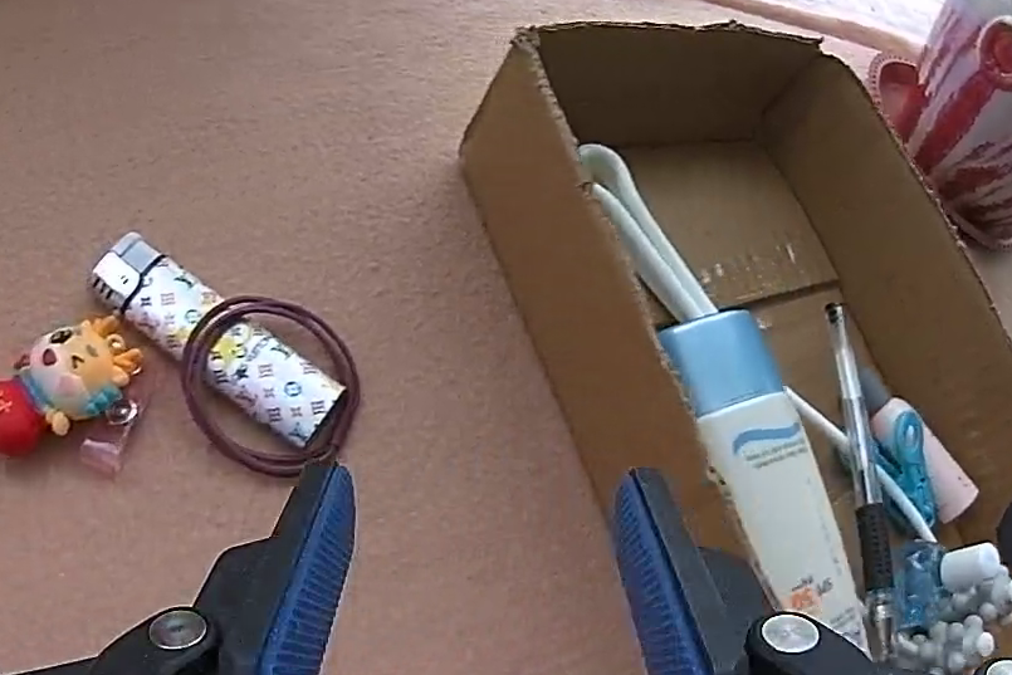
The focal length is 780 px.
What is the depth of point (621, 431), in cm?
21.6
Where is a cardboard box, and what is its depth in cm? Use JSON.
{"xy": [756, 143], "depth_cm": 35.0}
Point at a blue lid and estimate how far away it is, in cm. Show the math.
Location: (720, 353)
Opposite edges: (707, 316), (734, 404)
Size in pixels = √((734 - 707)² + (404 - 316)²) = 92 px
Actual size ≈ 2.8 cm
Distance = focal length × actual size / size in pixels = 780 × 2.8 / 92 = 23.7 cm
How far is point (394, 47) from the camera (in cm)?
30.3
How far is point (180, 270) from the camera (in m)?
0.215
